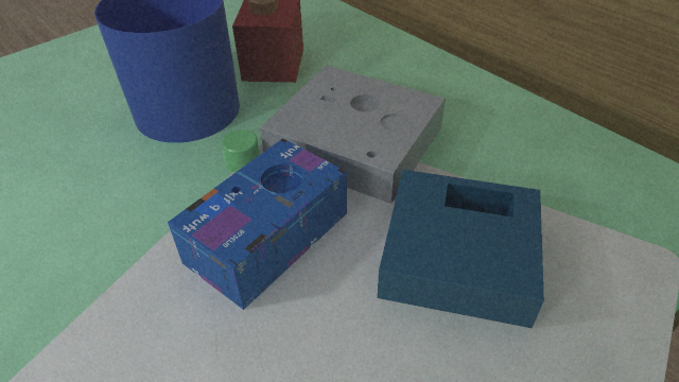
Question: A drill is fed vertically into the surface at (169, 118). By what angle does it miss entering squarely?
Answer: 89°

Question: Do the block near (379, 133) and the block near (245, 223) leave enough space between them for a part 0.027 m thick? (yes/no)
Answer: no

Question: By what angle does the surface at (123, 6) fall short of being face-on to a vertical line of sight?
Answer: 89°

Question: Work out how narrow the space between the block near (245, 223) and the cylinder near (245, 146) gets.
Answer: 0.035 m

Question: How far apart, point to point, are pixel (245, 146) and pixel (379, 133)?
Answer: 0.127 m

